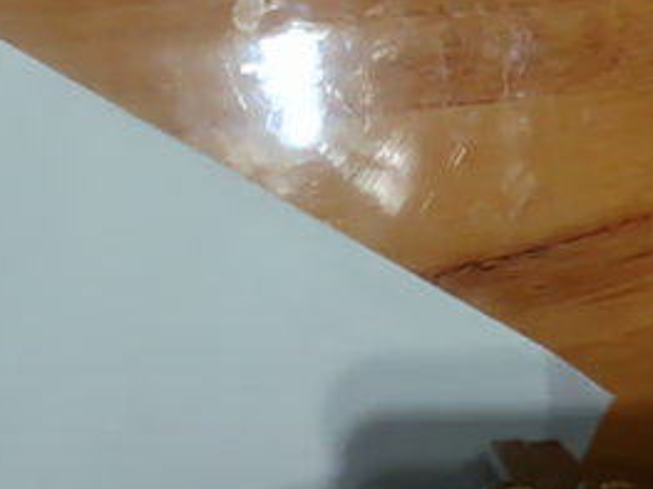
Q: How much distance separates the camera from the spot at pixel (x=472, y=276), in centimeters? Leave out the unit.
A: 28
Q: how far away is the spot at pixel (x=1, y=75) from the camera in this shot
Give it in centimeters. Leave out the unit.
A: 28
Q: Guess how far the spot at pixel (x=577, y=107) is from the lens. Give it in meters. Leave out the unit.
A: 0.28
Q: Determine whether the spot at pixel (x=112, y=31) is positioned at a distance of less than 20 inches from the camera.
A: yes
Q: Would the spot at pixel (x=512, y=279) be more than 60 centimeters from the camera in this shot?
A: no
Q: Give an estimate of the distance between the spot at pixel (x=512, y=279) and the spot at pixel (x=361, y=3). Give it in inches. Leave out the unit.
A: 3
